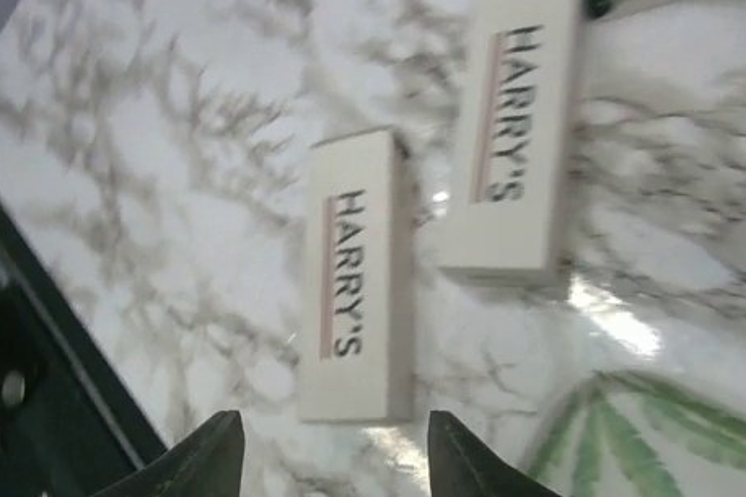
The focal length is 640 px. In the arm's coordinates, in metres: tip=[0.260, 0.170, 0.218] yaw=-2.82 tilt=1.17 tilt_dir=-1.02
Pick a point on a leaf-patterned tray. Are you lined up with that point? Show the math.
Leaf-patterned tray: at (636, 445)
Going straight down, the gripper lands at: (535, 465)
Error right in the picture ≈ 0.049 m
Error up in the picture ≈ 0.008 m
Picture right, in the arm's axes = (cos(yaw), sin(yaw)) = (cos(-2.82), sin(-2.82)) = (-0.949, -0.316)
Picture up, in the arm's axes = (-sin(yaw), cos(yaw)) = (0.316, -0.949)
Move = error right × picture right + error up × picture up = 0.049 × (-0.949, -0.316) + 0.008 × (0.316, -0.949) = (-0.044, -0.023) m
Goal = tip + move = (0.260, 0.170) + (-0.044, -0.023) = (0.216, 0.147) m
Length of the move = √((-0.044)² + (-0.023)²) = 0.050 m
Lined up (within 0.02 m)? 0.050 ≥ 0.02, so no
